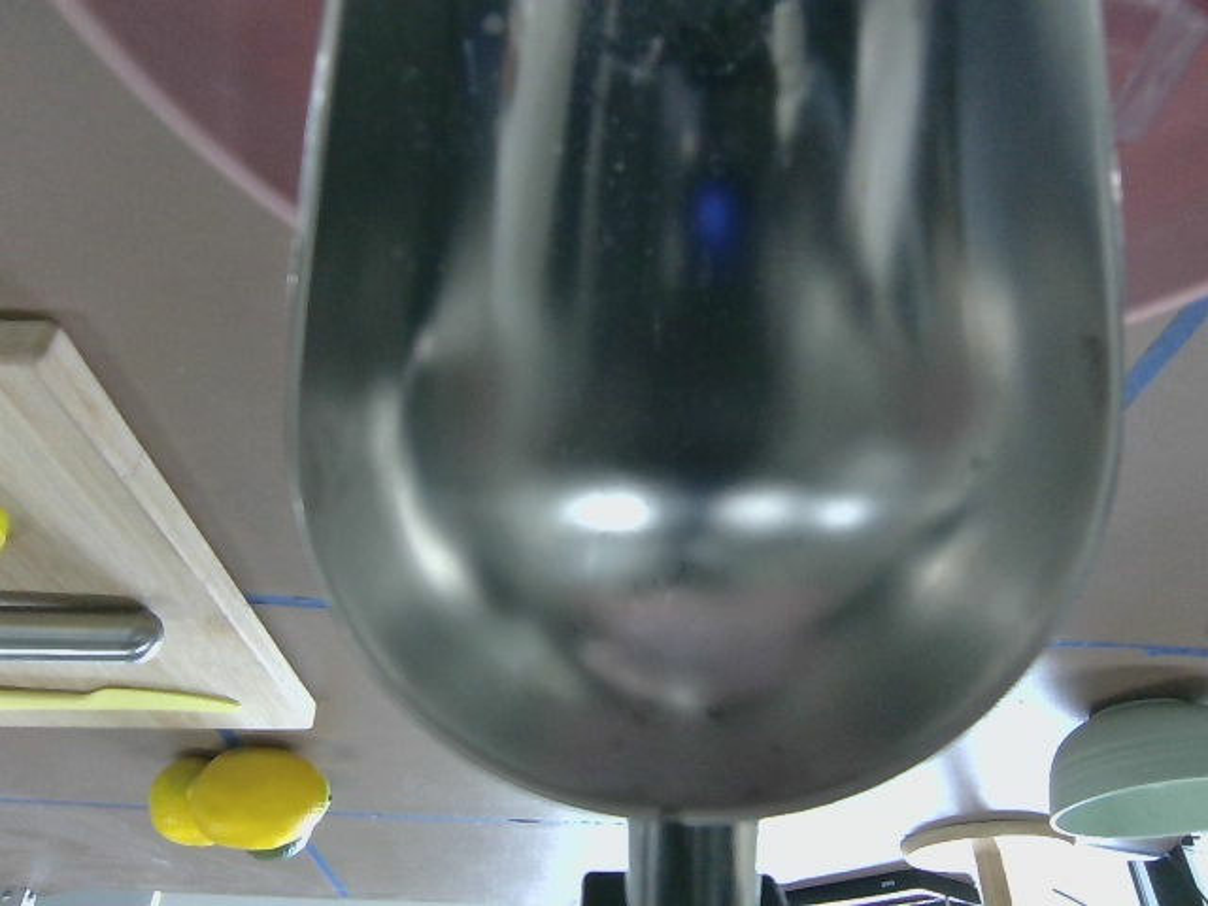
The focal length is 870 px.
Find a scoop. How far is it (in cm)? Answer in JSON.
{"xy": [701, 378], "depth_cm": 8.2}
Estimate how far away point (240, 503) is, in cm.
36.1
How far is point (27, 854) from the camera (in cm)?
89.2
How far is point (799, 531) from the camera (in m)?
0.085
